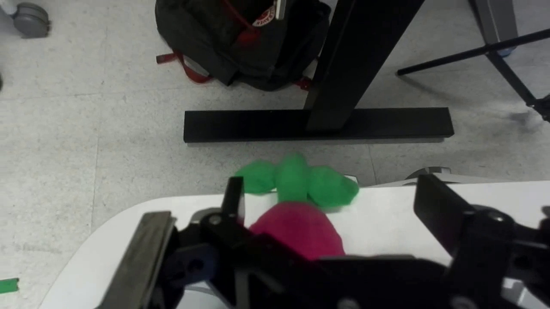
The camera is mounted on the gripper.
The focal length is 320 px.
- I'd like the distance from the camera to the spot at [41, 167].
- I'd estimate 704 millimetres.
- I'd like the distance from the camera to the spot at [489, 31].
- I'd estimate 868 millimetres.
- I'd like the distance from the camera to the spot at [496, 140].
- I'd estimate 788 millimetres.
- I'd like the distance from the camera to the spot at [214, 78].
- I'd estimate 799 millimetres.
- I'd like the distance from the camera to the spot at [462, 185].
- I'd estimate 250 millimetres.
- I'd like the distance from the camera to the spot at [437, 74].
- I'd estimate 840 millimetres.
